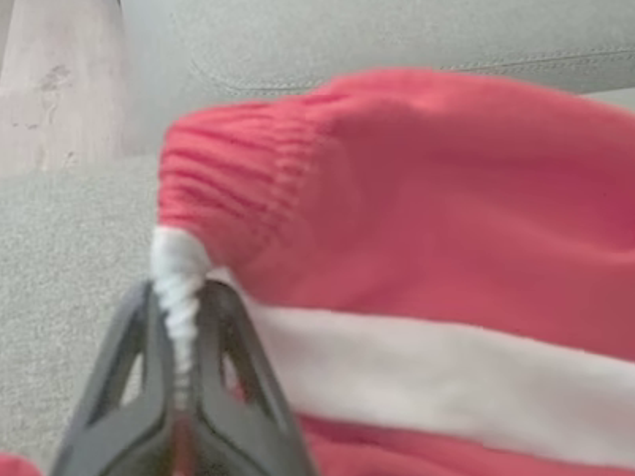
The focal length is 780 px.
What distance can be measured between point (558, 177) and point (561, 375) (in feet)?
0.101

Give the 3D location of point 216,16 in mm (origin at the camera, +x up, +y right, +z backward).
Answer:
(192, -88, -666)

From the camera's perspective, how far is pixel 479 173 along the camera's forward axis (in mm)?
120

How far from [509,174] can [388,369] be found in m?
0.036

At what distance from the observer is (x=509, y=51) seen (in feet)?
2.017

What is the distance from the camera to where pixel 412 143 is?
11.5cm

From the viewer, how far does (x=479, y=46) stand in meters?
0.613

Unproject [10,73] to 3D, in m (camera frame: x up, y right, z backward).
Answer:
(0.344, -0.632, -1.524)

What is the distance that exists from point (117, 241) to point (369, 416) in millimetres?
217

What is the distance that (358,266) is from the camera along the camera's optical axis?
0.382 feet

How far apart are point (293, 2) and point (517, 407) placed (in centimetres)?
59.6

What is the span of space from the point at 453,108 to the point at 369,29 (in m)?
0.525

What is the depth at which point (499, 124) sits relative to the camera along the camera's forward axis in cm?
11.9

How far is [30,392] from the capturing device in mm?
227

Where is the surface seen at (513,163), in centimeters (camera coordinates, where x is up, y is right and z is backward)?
(1.1, 2.9, -12.2)

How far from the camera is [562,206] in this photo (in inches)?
4.99

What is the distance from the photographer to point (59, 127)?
4.296 feet
